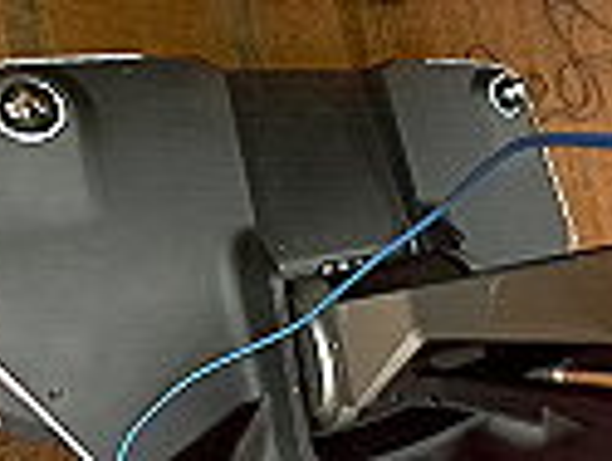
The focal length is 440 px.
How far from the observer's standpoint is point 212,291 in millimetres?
397

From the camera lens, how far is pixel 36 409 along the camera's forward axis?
34.3 cm

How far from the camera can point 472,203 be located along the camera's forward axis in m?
0.522

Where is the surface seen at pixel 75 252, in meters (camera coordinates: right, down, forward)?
(-0.189, 0.018, 0.379)

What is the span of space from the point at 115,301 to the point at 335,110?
1.055ft

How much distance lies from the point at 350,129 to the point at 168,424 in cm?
36.1

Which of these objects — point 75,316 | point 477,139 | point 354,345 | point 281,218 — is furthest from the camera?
point 477,139

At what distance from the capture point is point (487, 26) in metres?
0.980

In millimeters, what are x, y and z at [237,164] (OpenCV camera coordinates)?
(-65, -64, 432)

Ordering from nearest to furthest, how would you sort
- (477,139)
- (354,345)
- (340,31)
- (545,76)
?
(354,345) < (477,139) < (340,31) < (545,76)

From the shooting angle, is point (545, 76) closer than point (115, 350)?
No

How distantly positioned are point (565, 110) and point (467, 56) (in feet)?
0.995

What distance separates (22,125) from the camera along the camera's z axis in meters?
0.380

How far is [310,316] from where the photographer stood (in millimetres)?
326

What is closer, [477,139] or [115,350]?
[115,350]

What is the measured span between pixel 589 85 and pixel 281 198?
1.018 metres

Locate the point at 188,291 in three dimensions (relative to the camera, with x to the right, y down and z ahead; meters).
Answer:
(-0.102, 0.053, 0.393)

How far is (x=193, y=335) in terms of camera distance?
384 mm

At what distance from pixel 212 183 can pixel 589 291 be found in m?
0.335

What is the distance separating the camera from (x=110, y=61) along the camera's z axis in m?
0.424

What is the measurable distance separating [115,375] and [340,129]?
13.57 inches

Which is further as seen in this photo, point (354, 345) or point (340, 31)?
point (340, 31)

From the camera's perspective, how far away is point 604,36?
3.688 ft
